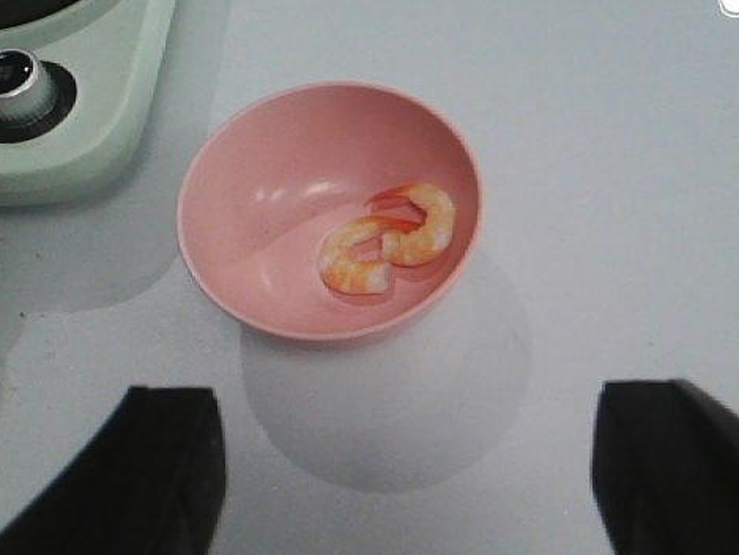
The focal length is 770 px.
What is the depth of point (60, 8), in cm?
40.2
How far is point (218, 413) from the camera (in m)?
0.106
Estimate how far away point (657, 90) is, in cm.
43.7
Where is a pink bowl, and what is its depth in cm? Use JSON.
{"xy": [293, 169], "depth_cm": 38.5}
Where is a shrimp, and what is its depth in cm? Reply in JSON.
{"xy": [416, 248], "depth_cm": 36.3}
